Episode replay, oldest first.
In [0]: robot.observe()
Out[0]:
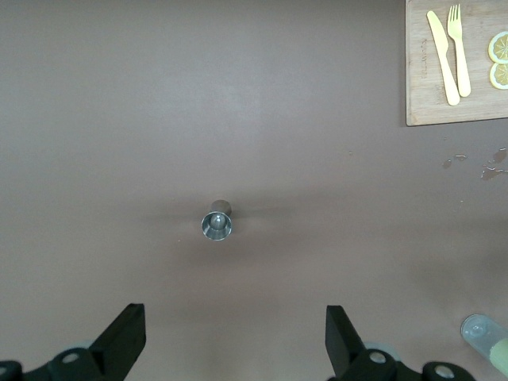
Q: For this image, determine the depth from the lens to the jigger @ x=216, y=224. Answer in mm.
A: Around 506 mm.
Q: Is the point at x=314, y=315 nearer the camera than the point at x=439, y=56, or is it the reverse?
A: The point at x=439, y=56.
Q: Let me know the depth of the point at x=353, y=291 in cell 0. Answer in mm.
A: Around 652 mm.
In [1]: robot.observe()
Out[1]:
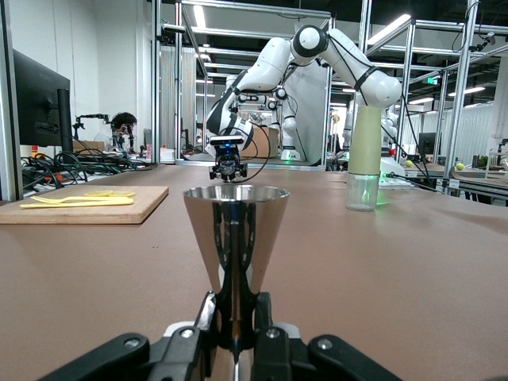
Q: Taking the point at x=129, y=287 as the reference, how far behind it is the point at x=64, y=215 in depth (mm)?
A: Around 196 mm.
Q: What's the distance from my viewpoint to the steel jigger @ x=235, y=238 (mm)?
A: Around 121 mm.
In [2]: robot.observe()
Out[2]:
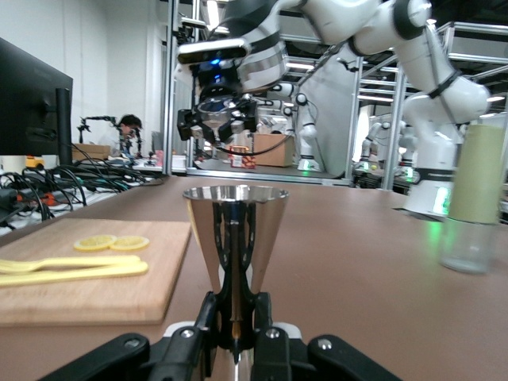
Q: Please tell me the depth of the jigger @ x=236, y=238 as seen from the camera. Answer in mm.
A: Around 125 mm.
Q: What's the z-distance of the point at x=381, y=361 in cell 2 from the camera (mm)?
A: Around 261 mm.
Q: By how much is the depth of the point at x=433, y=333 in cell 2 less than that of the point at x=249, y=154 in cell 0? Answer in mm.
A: 273 mm.
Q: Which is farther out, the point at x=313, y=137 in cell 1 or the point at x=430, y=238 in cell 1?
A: The point at x=313, y=137 in cell 1.
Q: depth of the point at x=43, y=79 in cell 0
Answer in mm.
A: Around 533 mm.
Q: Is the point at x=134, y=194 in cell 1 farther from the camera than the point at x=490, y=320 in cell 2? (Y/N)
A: Y.
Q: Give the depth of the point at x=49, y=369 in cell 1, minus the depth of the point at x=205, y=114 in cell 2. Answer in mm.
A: -305 mm.
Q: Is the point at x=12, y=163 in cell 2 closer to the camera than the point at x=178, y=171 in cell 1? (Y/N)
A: Y.
